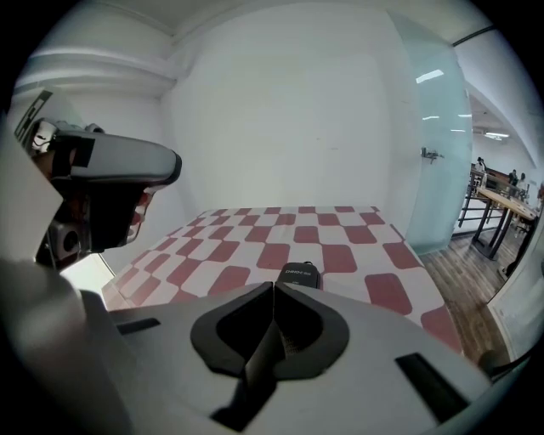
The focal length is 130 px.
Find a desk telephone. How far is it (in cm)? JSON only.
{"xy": [300, 274], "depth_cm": 15.4}
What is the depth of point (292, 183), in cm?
101.8
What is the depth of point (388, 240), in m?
0.250
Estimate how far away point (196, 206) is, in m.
1.352
